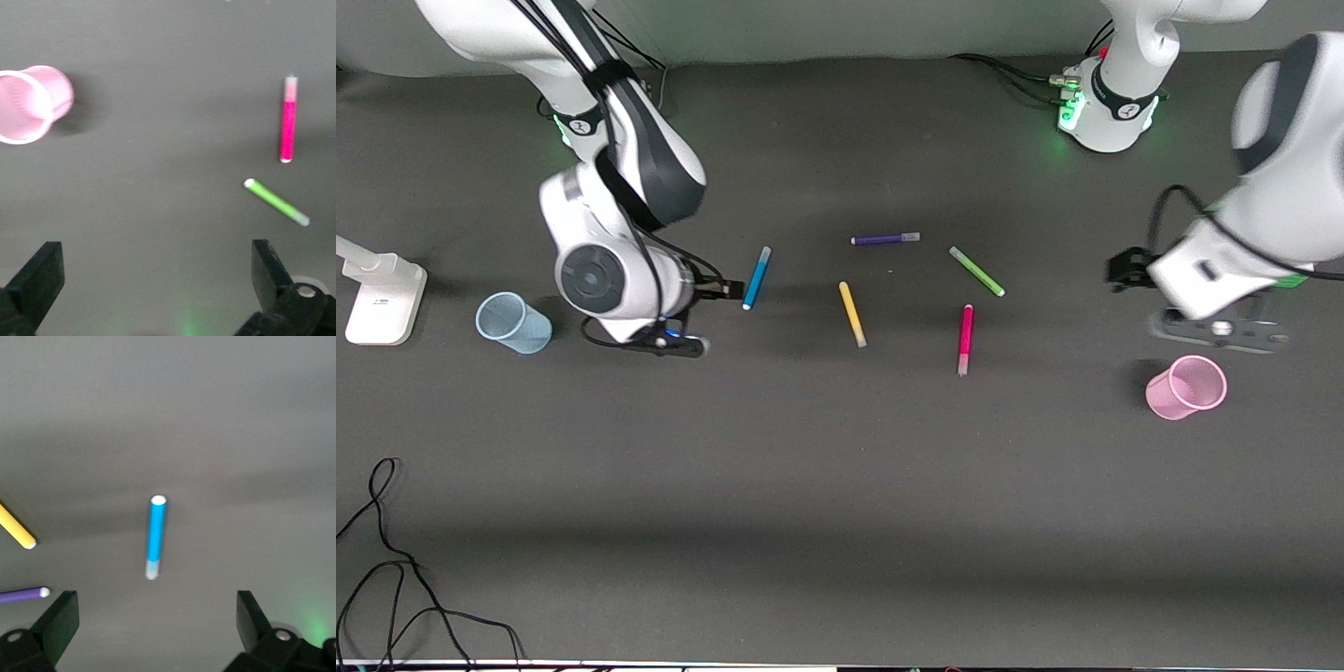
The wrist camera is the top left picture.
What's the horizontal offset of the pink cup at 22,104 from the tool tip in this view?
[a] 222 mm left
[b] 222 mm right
a
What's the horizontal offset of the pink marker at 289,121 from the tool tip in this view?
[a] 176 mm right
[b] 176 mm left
a
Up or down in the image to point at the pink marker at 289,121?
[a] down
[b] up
b
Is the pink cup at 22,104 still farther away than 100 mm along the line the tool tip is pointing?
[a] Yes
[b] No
a
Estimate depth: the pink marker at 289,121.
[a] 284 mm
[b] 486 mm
b
